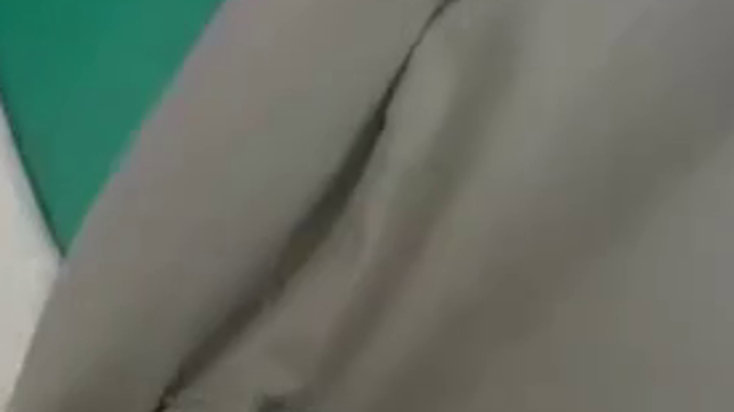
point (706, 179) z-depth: 0.147 m
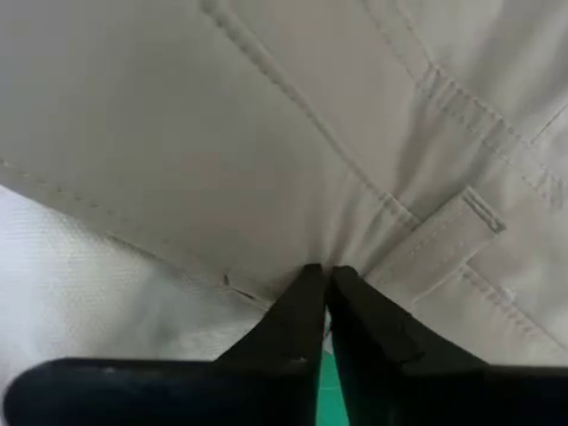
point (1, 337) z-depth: 0.094 m
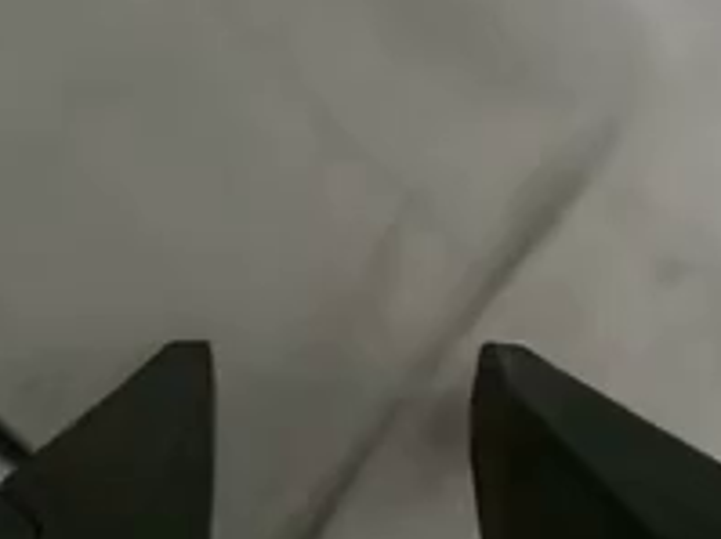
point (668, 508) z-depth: 0.076 m
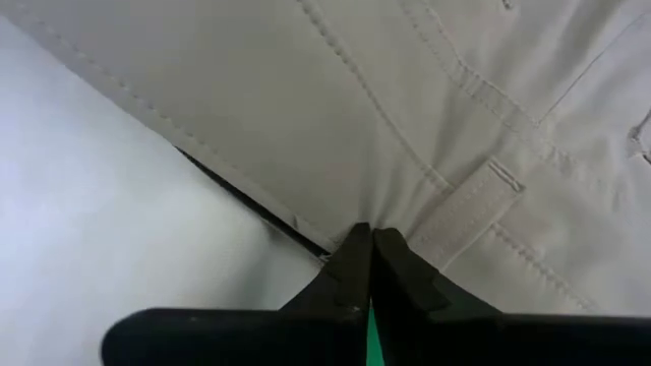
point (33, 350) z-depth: 0.092 m
